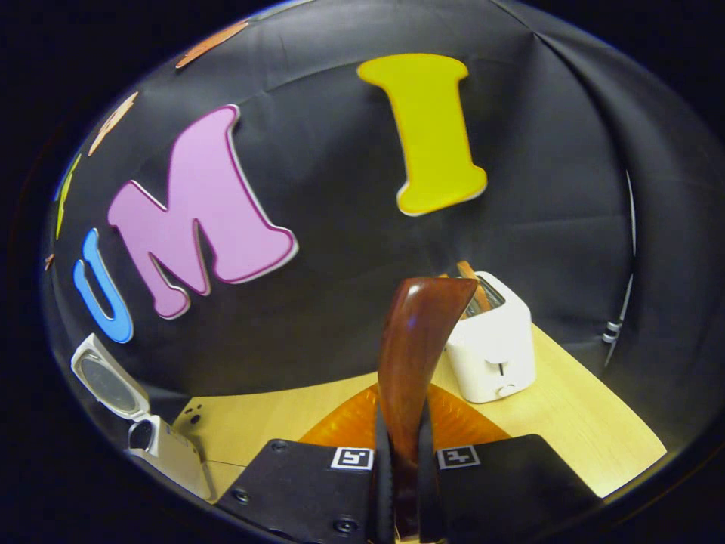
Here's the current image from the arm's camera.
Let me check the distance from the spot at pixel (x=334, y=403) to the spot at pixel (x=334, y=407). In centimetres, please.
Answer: about 1.2 cm
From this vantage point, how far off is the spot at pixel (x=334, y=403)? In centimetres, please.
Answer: about 43.2 cm
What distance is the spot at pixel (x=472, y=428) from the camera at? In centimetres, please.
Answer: about 7.3 cm
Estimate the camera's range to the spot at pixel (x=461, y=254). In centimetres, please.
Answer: about 40.0 cm
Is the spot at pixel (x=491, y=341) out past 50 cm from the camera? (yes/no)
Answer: no
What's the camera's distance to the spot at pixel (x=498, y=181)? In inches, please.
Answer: about 13.1 in
